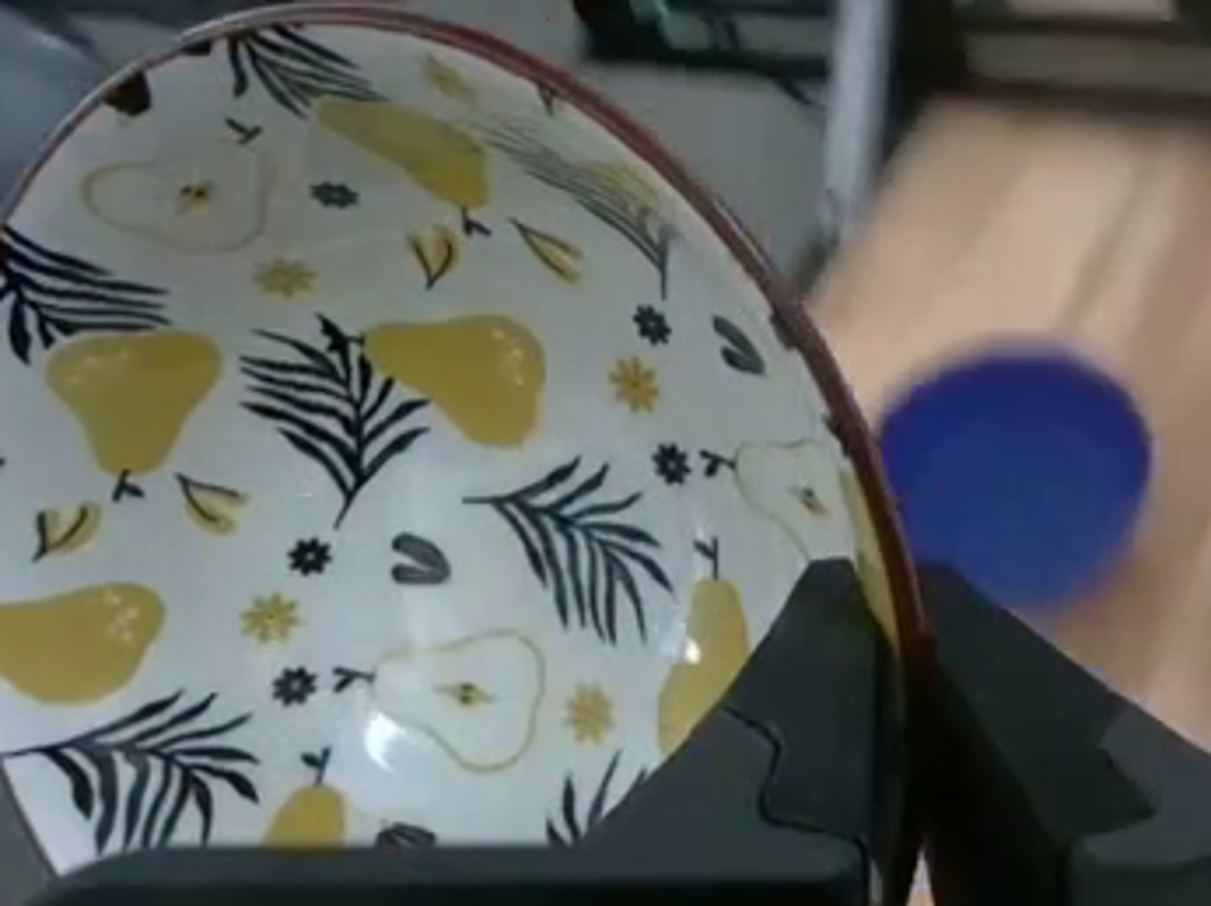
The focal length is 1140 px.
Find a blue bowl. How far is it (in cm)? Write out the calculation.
Position in the image: (1016, 439)
Edges: (988, 353), (1060, 598)
Size in the image = sqrt((1060 - 988)**2 + (598 - 353)**2) = 255 px
True size ~ 10.7 cm
Distance = focal length * true size / size in the image = 1140 * 10.7 / 255 = 47.8 cm
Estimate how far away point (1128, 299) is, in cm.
52.7
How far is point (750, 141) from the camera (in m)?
0.695
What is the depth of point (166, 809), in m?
0.146
